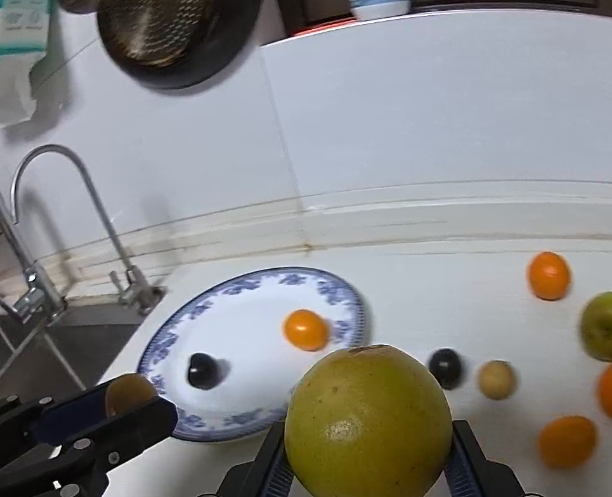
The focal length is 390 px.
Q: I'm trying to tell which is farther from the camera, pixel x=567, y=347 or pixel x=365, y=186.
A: Pixel x=365, y=186 lies farther out.
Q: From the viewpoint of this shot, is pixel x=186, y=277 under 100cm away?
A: Yes.
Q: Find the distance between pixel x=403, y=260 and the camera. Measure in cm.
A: Roughly 40cm.
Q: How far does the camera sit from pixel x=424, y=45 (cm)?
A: 33cm or so.
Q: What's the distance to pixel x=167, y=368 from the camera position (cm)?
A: Looks like 34cm.
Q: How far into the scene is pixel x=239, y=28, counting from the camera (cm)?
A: It's 36cm away.
